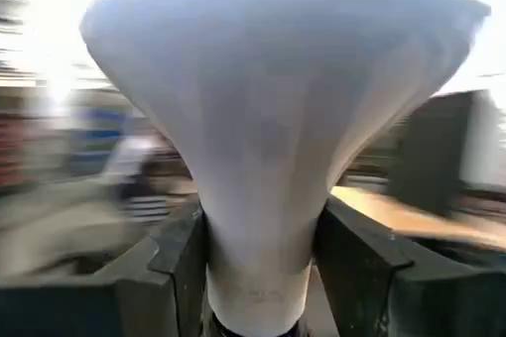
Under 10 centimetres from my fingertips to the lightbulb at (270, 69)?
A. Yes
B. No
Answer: A.
